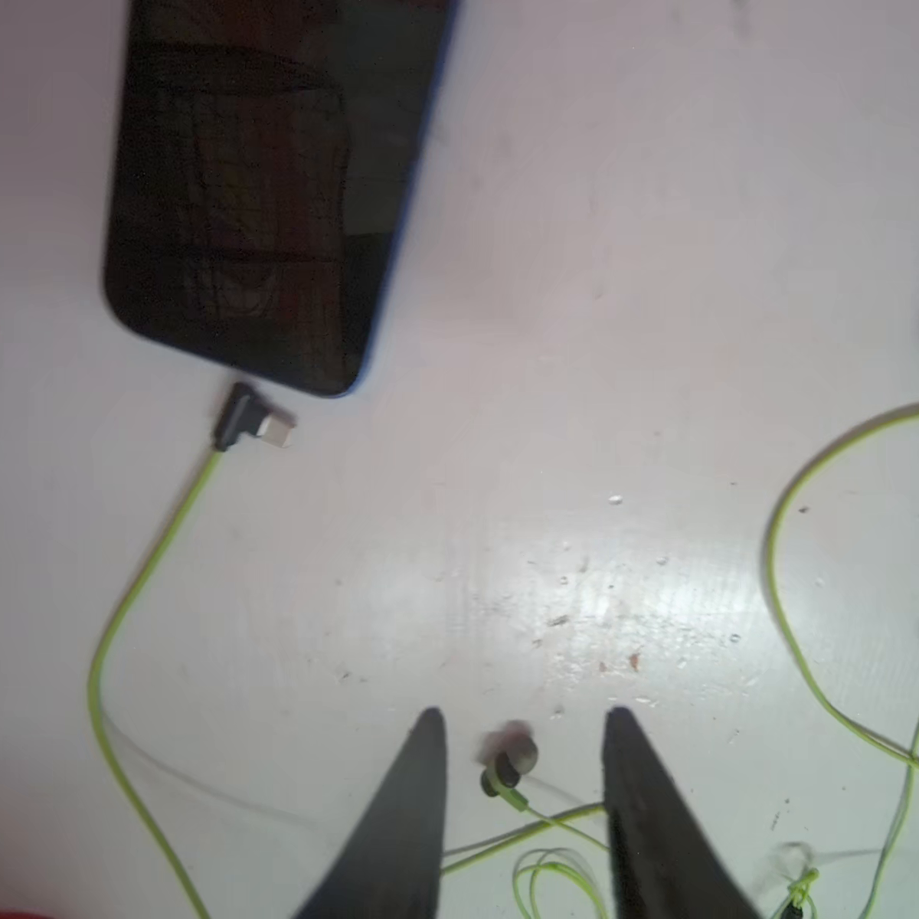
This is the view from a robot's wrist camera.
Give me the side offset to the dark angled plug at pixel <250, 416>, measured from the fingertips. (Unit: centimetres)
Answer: Looks like 8.0 cm to the left.
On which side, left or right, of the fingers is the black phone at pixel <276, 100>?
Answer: Looks like left.
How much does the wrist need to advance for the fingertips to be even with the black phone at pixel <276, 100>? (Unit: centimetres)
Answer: Roughly 8.6 cm ahead of the tips.
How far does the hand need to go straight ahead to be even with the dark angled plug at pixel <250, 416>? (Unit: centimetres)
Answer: I'd say 7.8 cm.
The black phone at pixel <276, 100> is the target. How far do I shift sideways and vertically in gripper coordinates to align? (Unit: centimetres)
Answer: It's 6.0 cm to the left and 10.3 cm up in the gripper's frame.
